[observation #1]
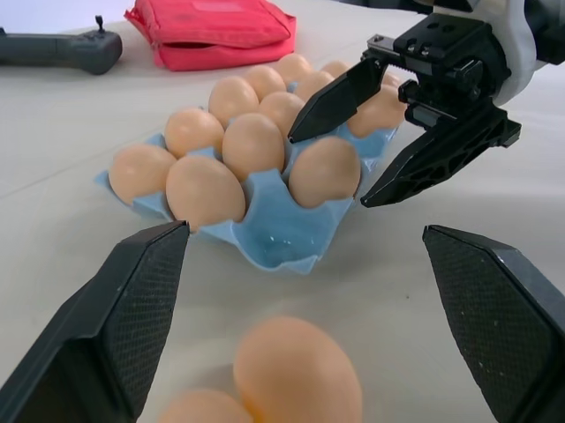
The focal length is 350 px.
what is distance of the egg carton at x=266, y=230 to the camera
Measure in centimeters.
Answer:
19 cm.
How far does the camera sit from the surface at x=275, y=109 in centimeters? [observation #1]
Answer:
24 cm.
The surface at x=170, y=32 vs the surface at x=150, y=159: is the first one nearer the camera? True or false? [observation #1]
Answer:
False.
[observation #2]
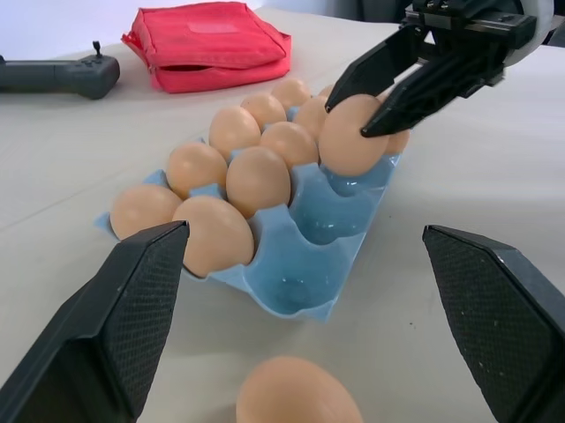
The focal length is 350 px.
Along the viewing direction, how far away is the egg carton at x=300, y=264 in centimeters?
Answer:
18 cm.
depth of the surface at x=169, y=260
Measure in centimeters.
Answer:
9 cm.
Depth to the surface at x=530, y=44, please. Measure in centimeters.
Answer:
18 cm.
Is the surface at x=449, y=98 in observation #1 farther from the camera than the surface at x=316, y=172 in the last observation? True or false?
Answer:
False.
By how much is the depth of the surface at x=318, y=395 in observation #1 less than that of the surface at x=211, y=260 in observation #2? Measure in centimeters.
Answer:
7 cm.
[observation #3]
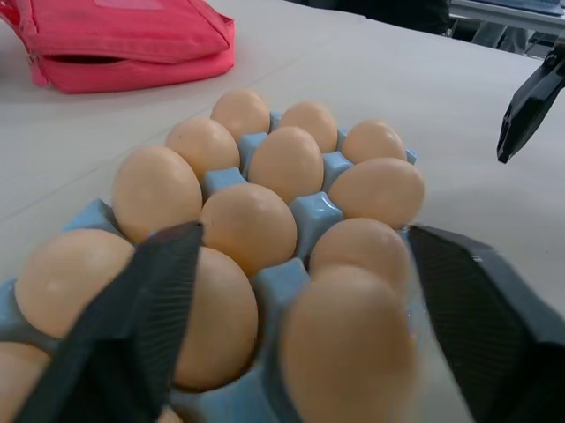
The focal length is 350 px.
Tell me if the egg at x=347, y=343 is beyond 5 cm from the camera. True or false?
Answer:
True.
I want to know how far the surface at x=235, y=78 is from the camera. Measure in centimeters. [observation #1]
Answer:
26 cm.
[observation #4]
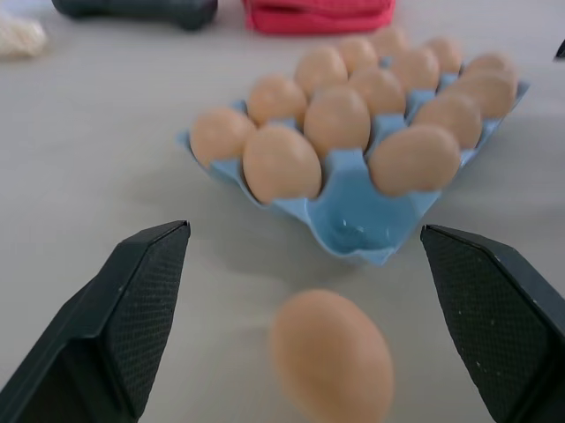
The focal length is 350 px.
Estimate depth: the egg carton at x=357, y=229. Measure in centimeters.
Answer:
18 cm.
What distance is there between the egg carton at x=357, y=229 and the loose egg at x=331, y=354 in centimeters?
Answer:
8 cm.
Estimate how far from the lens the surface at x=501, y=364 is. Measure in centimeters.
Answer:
7 cm.
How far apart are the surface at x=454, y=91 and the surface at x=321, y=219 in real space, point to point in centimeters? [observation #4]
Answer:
15 cm.
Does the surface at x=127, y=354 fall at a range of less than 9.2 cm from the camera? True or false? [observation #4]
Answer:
True.
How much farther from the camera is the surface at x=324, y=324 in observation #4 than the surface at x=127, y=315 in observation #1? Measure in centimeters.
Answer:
5 cm.
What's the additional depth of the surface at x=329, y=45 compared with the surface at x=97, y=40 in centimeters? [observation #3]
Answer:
19 cm.
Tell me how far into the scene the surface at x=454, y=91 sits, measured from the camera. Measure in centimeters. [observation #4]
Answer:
23 cm.
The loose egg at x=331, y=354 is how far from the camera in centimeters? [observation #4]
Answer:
11 cm.
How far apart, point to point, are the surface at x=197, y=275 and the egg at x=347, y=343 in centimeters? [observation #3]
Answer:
5 cm.
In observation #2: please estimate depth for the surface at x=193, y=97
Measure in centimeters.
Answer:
43 cm.
